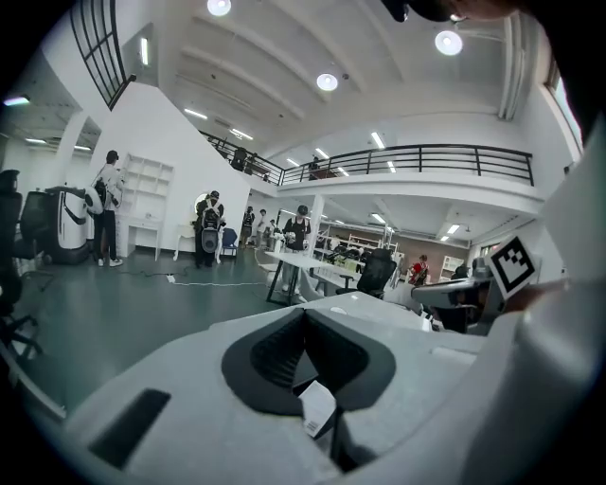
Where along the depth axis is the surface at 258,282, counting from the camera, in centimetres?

Estimated at 267 centimetres.

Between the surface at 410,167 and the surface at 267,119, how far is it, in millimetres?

That's roughly 6389 millimetres.

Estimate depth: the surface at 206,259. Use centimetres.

Maybe 268 centimetres.

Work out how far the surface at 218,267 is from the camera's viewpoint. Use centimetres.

Maybe 282 centimetres.

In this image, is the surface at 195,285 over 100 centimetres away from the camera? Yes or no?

Yes

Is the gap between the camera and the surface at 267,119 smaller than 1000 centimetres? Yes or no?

Yes

